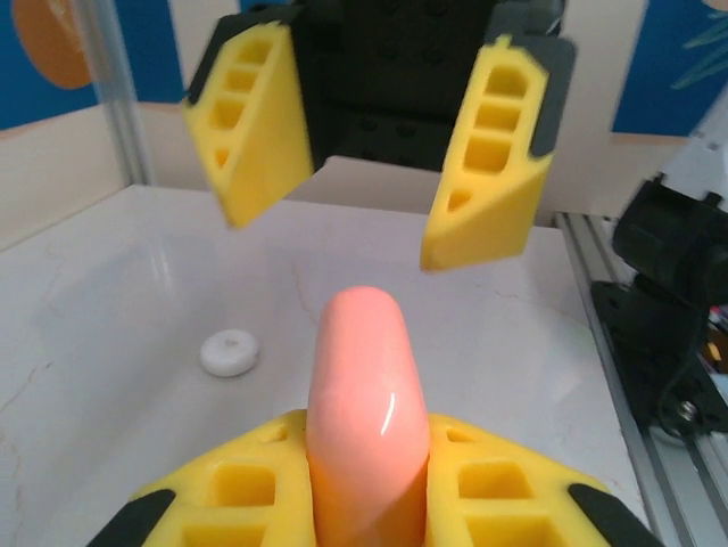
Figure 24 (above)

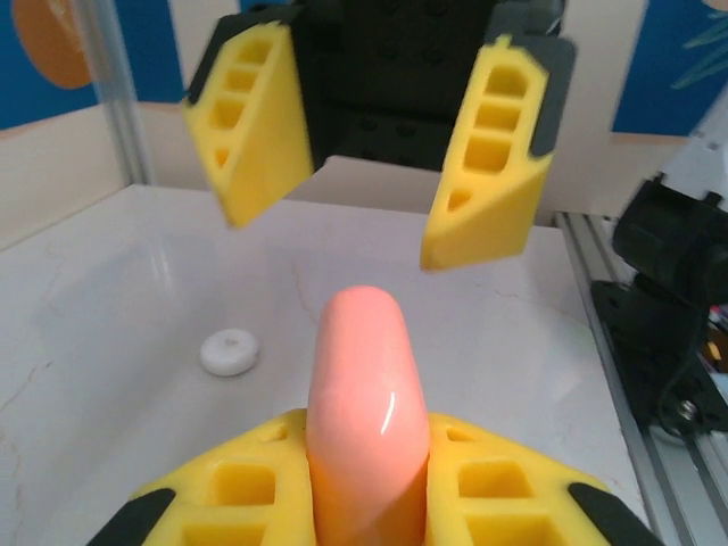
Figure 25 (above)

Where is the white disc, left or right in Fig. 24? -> Left
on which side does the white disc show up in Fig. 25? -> Left
